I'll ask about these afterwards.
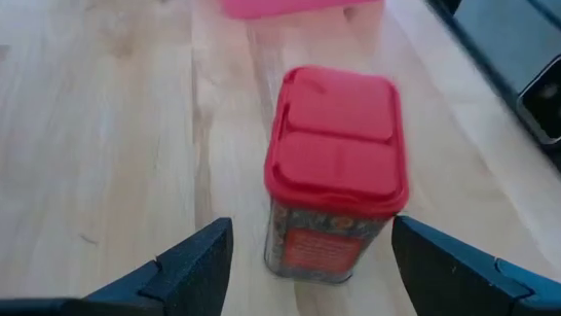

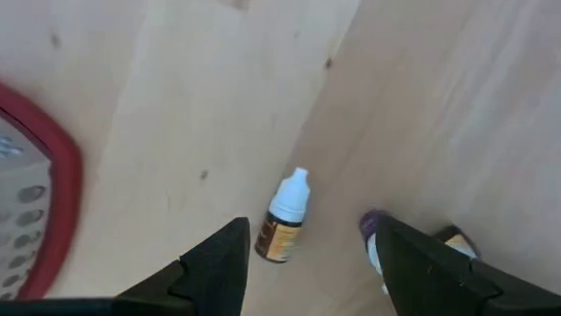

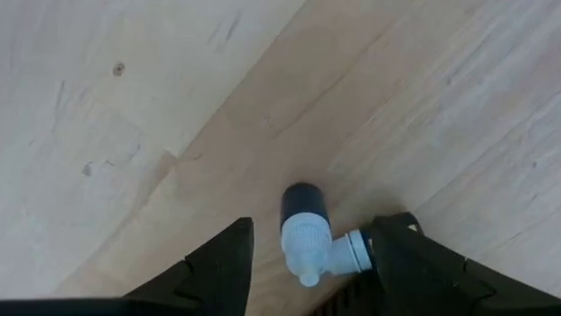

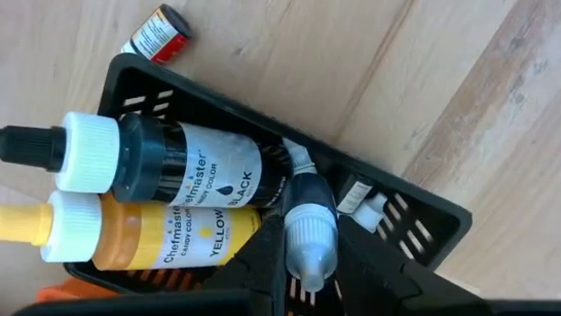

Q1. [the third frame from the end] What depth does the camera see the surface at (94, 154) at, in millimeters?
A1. 172

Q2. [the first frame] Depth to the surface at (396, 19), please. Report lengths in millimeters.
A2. 312

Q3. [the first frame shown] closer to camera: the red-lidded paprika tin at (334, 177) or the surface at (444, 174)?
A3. red-lidded paprika tin at (334, 177)

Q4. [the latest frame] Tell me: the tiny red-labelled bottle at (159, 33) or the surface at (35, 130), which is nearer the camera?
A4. surface at (35, 130)

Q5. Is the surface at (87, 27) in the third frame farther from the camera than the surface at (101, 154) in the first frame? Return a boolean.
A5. False

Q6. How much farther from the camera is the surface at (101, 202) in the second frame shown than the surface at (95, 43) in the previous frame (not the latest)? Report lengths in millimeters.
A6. 63

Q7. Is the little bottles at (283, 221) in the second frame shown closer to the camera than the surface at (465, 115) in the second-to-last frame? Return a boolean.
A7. False

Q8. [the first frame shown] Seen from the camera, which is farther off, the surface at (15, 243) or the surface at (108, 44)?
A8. surface at (108, 44)

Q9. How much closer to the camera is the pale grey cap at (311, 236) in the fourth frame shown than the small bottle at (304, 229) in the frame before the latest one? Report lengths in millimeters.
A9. 21

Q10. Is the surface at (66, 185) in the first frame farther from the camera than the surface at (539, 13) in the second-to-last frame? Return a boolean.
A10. True

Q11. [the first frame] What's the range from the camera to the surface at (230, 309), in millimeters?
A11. 152

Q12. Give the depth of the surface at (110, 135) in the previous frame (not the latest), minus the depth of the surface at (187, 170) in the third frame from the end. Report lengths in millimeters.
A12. -42

